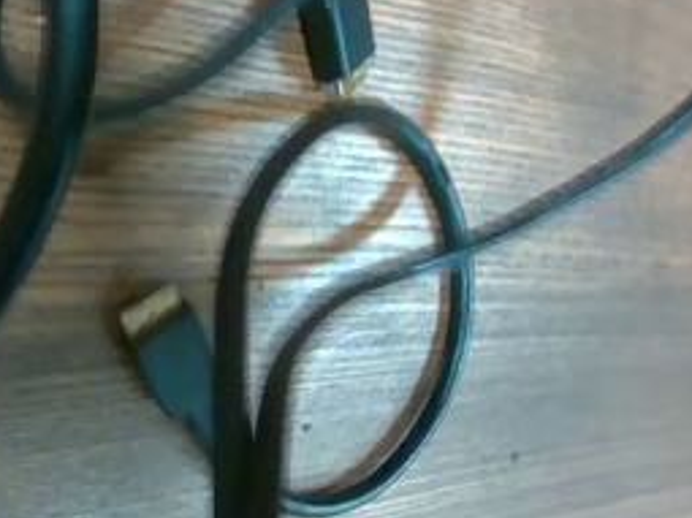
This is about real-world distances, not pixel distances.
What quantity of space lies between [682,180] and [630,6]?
0.073 metres

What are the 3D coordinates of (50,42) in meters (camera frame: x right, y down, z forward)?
(-0.051, -0.038, 0.148)

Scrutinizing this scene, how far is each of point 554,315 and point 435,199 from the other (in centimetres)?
7.5

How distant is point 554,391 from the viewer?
0.298 metres

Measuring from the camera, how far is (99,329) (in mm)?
166

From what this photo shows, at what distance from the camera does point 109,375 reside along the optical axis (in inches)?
6.68

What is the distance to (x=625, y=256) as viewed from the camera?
0.312 meters

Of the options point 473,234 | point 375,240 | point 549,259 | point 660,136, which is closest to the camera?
point 375,240

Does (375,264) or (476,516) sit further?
(476,516)

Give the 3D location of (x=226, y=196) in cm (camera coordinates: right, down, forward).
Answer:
(-2.5, -1.3, 18.4)

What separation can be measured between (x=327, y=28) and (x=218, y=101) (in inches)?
1.17

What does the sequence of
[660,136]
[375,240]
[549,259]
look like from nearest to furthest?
1. [375,240]
2. [549,259]
3. [660,136]

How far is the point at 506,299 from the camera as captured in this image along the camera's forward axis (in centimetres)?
26.7

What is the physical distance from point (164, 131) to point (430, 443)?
12.8 centimetres

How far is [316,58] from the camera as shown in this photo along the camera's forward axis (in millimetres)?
194

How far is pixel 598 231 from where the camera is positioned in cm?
29.6

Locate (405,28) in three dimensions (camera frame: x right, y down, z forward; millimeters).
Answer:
(12, -53, 214)

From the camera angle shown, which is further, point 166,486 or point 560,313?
point 560,313

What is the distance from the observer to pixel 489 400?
0.890 ft

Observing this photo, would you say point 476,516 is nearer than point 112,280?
No

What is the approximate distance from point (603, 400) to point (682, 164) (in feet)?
0.271

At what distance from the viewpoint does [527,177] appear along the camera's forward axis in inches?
10.32
